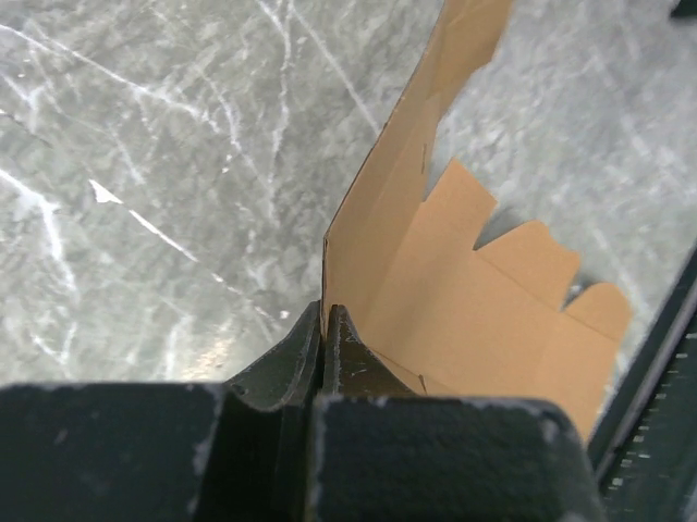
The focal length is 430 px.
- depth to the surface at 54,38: 0.328 meters
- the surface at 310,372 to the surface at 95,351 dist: 0.271 meters
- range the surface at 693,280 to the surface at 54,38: 0.569 meters
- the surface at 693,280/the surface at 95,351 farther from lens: The surface at 693,280
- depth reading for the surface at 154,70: 0.335 meters
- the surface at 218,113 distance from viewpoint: 0.337 meters
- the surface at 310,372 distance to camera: 0.088 meters
